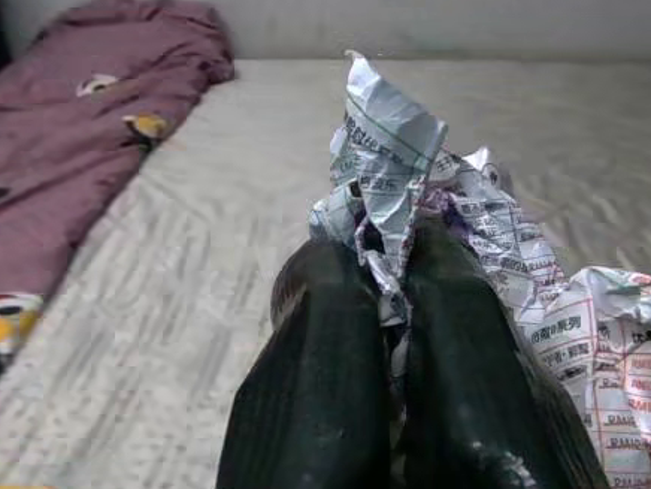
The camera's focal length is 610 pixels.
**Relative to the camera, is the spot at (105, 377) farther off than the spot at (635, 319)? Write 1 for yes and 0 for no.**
1

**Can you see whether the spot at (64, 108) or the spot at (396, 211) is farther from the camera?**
The spot at (64, 108)

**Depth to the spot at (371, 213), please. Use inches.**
3.1 in

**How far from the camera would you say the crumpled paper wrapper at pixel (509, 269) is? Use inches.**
4.0 in

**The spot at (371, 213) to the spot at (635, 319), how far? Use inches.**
1.9 in

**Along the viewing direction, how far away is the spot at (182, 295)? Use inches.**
28.1 in

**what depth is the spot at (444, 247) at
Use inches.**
3.1 in

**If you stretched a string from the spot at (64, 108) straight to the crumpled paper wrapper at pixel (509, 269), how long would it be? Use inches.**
45.2 in

